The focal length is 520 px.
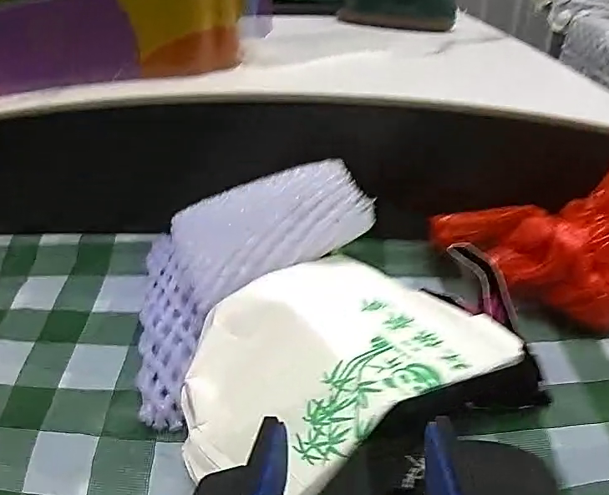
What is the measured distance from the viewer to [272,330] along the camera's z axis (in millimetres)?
185

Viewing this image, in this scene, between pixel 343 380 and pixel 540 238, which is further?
pixel 540 238

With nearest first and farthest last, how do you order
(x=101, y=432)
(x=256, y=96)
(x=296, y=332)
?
(x=296, y=332) < (x=101, y=432) < (x=256, y=96)

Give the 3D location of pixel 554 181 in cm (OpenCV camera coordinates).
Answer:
(15.6, -4.5, 29.7)

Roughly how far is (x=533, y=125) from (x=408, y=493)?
21.9 cm

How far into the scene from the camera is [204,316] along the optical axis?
217mm

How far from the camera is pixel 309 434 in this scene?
0.504ft

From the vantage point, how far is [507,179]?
0.980ft

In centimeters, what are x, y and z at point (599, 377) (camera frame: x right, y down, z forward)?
(15.4, 6.6, 23.1)

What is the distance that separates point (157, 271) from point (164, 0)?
0.167 meters

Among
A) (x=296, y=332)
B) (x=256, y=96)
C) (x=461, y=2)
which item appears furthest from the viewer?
(x=461, y=2)

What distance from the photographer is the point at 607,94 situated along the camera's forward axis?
0.356 meters

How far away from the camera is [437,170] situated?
0.299 m

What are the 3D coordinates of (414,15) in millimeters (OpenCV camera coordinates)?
(118, -266, 532)

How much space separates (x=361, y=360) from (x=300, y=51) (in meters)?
0.270

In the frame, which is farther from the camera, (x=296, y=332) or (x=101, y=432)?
(x=101, y=432)

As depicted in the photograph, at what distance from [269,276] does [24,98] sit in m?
0.236

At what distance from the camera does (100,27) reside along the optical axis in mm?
294

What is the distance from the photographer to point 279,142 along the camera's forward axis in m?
0.296

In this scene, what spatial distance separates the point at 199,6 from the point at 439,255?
21.8cm

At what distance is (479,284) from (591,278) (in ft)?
0.252

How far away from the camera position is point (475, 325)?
198 mm

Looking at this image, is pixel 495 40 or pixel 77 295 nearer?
pixel 77 295
